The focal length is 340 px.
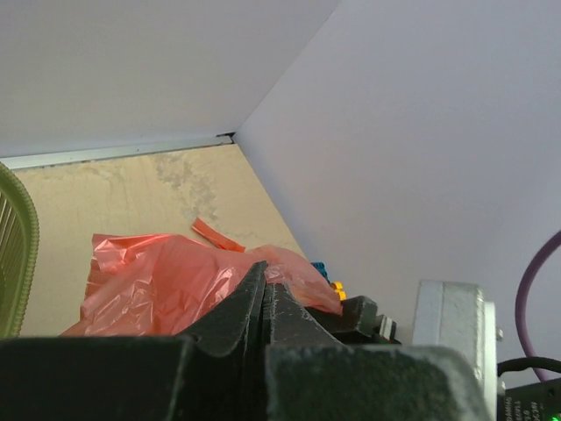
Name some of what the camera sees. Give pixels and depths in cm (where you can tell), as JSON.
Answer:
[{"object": "trash bag", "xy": [158, 286]}, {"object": "blocks", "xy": [337, 288]}, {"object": "small red strip", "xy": [218, 235], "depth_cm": 65.2}]

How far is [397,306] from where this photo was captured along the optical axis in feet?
2.414

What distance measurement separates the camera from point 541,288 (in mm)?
564

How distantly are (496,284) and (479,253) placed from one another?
6.4 centimetres

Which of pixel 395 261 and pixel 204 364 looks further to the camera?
pixel 395 261

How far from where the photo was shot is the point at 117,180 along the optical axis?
612 mm

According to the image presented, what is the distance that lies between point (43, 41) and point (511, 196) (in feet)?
2.330

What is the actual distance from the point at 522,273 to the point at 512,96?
29.6 centimetres

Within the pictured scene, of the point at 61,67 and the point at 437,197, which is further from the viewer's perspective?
the point at 437,197

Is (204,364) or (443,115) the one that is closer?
(204,364)

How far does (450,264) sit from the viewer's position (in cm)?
64.9

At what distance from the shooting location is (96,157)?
0.611 m

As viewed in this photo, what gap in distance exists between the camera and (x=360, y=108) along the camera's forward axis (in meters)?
0.685

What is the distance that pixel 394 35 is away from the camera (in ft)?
2.023

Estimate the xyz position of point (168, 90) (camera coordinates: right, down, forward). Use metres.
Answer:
(-0.210, -0.219, 0.607)

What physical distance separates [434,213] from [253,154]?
18.03 inches

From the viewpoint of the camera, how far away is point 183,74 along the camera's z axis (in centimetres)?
59.4

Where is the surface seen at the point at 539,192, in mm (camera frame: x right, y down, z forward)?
(406, -33, 541)
